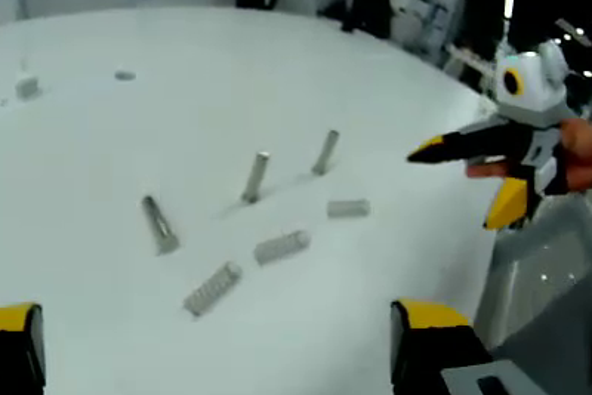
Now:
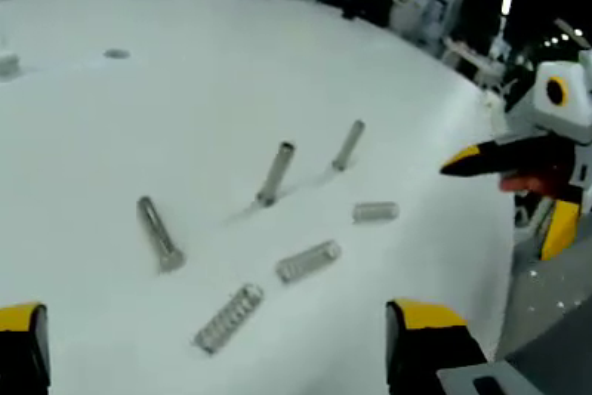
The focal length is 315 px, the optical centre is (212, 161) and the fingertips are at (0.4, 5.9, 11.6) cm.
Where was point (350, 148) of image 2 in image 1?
[327, 155]
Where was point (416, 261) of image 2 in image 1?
[386, 249]
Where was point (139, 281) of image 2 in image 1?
[138, 264]
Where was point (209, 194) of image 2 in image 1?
[201, 194]
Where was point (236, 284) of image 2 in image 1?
[220, 263]
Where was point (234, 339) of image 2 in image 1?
[216, 305]
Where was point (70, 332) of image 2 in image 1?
[78, 310]
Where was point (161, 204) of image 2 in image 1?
[161, 201]
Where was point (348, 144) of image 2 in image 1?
[325, 151]
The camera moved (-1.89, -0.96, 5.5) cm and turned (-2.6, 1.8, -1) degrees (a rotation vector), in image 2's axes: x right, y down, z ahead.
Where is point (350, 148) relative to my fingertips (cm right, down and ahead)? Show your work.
Same point in image 1: (327, 155)
Lens distortion: too large to triangulate
Estimated depth ≈ 30.6 cm
Right of the camera ≈ 14.3 cm
Down from the camera ≈ -1.3 cm
Offset = (right, down, depth) − fingertips = (14.3, -1.3, 30.6) − (0.4, 5.9, 11.6) = (13.9, -7.2, 19.0) cm
Between the fingers? no
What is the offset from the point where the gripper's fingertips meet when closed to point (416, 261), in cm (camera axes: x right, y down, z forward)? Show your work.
Same point in image 1: (386, 249)
Lens distortion: too large to triangulate
Estimated depth ≈ 23.8 cm
Right of the camera ≈ 19.1 cm
Down from the camera ≈ 9.3 cm
Offset = (right, down, depth) − fingertips = (19.1, 9.3, 23.8) − (0.4, 5.9, 11.6) = (18.7, 3.4, 12.2) cm
Between the fingers? no
